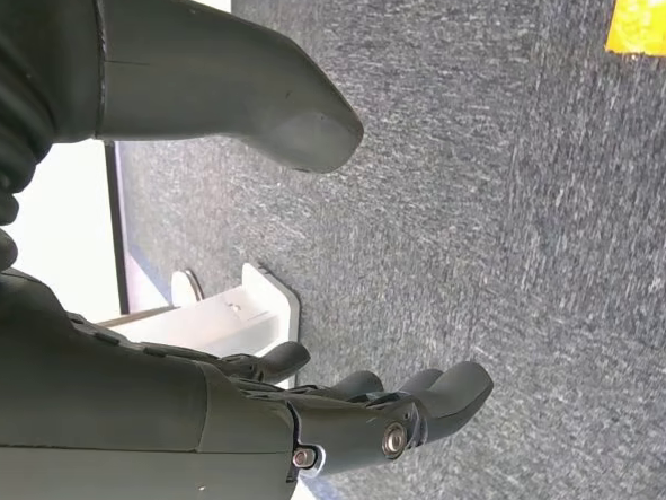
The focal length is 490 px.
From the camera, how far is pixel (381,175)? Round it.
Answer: ~41 in
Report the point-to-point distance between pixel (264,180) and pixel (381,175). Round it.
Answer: ~23 in
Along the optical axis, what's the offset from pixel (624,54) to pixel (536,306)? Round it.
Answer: ~6 in
